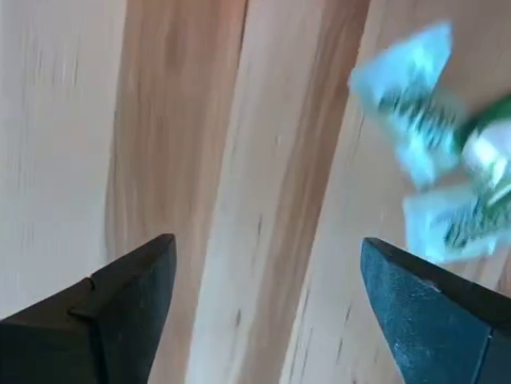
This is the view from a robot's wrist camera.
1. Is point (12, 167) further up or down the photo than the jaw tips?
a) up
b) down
a
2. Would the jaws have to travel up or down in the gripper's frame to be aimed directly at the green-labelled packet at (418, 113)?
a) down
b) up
b
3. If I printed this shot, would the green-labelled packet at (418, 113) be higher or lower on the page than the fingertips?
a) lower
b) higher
b
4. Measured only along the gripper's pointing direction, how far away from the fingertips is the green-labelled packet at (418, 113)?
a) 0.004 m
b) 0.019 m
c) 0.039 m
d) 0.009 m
c
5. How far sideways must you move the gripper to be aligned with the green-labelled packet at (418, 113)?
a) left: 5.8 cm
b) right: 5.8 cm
b
